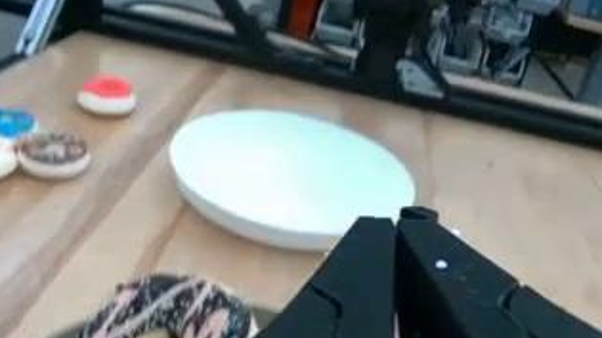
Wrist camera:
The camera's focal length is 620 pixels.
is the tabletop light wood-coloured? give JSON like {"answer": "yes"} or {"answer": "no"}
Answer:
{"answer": "yes"}
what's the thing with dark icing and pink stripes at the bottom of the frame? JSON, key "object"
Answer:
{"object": "donut"}
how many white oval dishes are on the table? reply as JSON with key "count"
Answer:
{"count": 1}
Tell me how far into the scene point (329, 270) sits, measured from the camera.
Answer:
8.1 centimeters from the camera.
